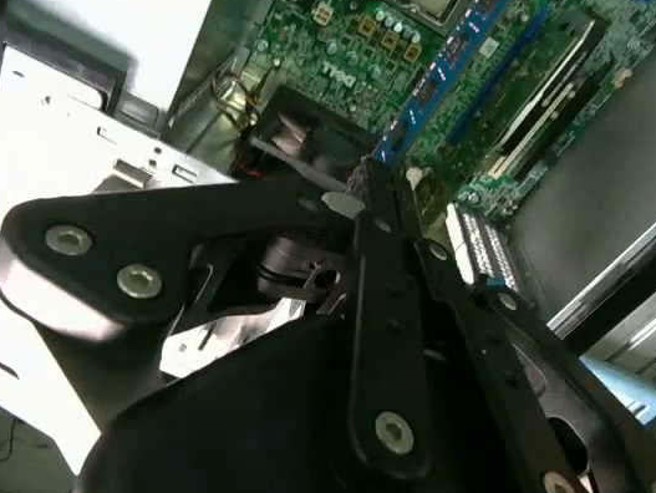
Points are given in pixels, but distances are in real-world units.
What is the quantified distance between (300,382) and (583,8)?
348mm

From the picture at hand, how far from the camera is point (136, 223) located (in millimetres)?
86

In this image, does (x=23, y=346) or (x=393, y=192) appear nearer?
(x=23, y=346)

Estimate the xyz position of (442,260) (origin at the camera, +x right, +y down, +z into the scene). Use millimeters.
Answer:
(29, 4, 124)

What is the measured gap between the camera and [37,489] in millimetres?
2175

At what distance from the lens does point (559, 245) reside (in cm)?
32.0

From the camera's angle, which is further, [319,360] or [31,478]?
[31,478]

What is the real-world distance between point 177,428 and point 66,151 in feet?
1.418

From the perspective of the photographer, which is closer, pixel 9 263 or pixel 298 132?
pixel 9 263

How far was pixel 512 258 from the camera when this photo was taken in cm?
36.6

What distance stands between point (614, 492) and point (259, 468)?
66 millimetres

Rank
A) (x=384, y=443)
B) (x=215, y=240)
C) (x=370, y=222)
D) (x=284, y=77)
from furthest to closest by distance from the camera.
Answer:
(x=284, y=77)
(x=370, y=222)
(x=215, y=240)
(x=384, y=443)

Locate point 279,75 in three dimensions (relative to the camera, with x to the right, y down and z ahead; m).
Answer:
(-0.036, -0.126, 0.359)

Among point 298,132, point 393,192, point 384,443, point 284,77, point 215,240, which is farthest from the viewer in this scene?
point 284,77

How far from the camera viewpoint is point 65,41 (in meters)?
0.218

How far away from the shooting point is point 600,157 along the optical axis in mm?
325

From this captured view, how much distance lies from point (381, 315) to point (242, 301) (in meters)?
0.036

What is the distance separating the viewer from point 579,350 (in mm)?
276

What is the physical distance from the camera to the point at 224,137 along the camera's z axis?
0.297 metres

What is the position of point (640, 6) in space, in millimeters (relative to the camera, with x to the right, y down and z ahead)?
(208, -159, 311)

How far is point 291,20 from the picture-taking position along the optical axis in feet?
1.108

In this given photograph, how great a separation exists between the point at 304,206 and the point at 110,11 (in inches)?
6.25

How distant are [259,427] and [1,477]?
2648mm
